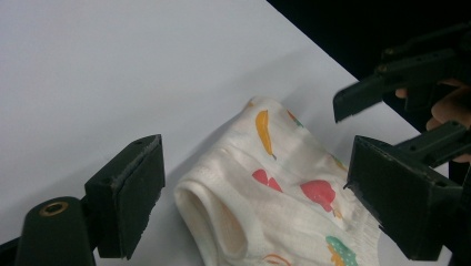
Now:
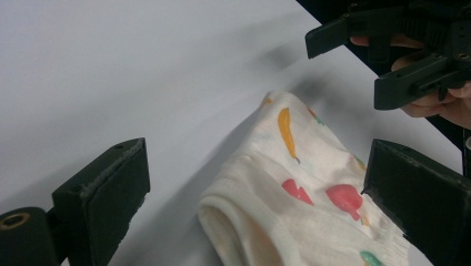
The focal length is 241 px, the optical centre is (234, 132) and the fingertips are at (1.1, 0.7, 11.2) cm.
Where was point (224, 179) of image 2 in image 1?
[198, 166]
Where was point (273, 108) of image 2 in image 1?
[253, 110]
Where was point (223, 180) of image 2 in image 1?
[198, 167]
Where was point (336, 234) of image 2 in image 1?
[301, 217]
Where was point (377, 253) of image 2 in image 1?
[345, 240]
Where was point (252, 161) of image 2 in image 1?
[226, 153]
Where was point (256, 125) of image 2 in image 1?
[234, 124]
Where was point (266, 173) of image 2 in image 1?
[238, 163]
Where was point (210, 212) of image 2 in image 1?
[185, 194]
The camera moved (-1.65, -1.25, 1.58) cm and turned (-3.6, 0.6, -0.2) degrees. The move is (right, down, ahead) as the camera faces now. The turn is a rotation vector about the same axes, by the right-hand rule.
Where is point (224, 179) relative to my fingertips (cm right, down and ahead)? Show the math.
Same point in image 1: (198, 166)
Lens distortion: small
Without the rotation = (198, 166) rotated by (3.6, -0.6, 0.2) degrees = (196, 151)
Shift in x = 196 - 224 = -28 px
Pixels from centre = 196 - 234 = -38 px
Depth = (focal length · move right - pixels from centre · move ahead) / shift = (241 · (-1.65) - (-38) · 1.58) / (-28) = (-397.65 - (-60.04)) / (-28) = -337.61 / (-28) = 12.1 cm
Right of the camera = (x - centre x) · depth / focal length = (224 - 234) · 12.1 / 241 = -0.5 cm
Down from the camera = (y - centre y) · depth / focal length = (179 - 132) · 12.1 / 241 = 2.4 cm
Offset = (right, down, depth) - fingertips = (-0.5, 2.4, 12.1) - (1.1, 0.7, 11.2) = (-1.6, 1.7, 0.9) cm
Between the fingers? no
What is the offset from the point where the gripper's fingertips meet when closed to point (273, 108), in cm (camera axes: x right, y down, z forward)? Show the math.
Same point in image 1: (253, 110)
Lens distortion: small
Without the rotation = (253, 110) rotated by (3.6, -0.6, 0.2) degrees = (251, 95)
Shift in x = 251 - 273 = -22 px
Pixels from centre = 251 - 234 = 17 px
Depth = (focal length · move right - pixels from centre · move ahead) / shift = (241 · (-1.65) - 17 · 1.58) / (-22) = (-397.65 - 26.86) / (-22) = -424.51 / (-22) = 19.3 cm
Right of the camera = (x - centre x) · depth / focal length = (273 - 234) · 19.3 / 241 = 3.1 cm
Down from the camera = (y - centre y) · depth / focal length = (108 - 132) · 19.3 / 241 = -1.9 cm
Offset = (right, down, depth) - fingertips = (3.1, -1.9, 19.3) - (1.1, 0.7, 11.2) = (2.0, -2.6, 8.1) cm
Between the fingers? no
